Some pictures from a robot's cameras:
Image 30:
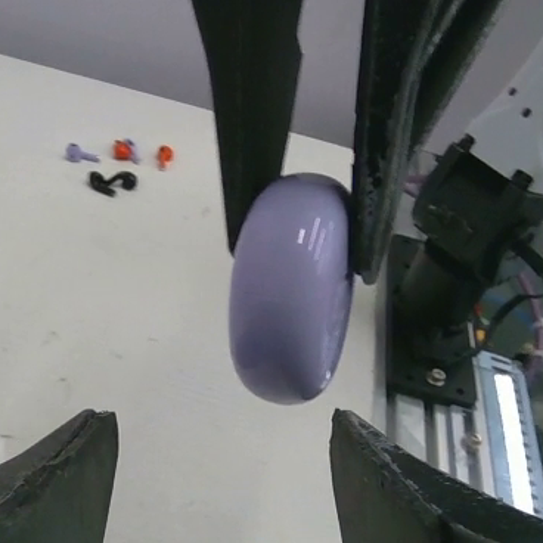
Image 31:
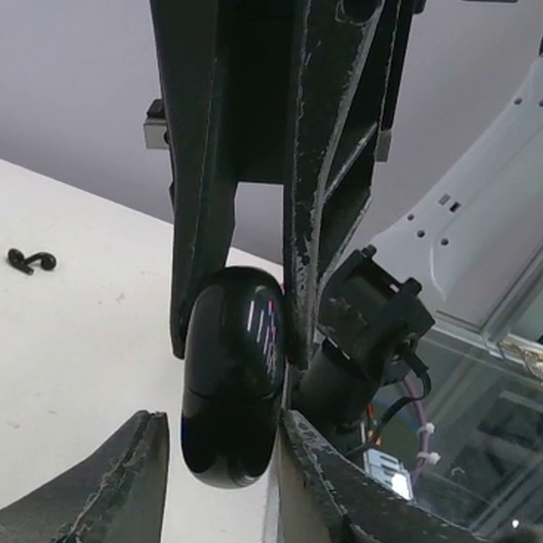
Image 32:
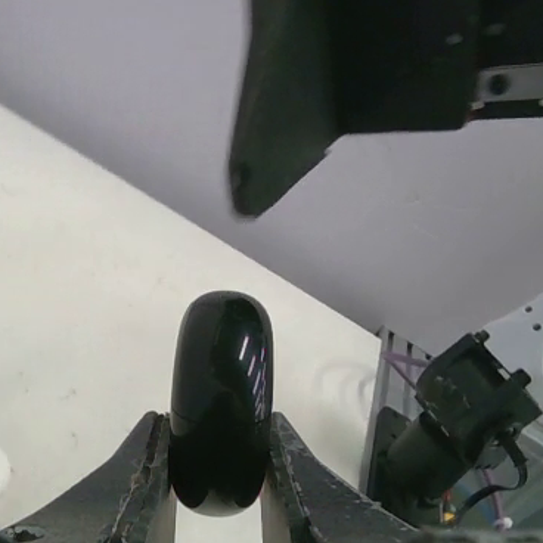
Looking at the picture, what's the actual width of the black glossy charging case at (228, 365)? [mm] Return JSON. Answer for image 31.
{"result_mm": 20}

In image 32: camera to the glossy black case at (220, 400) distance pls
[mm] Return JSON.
{"result_mm": 110}

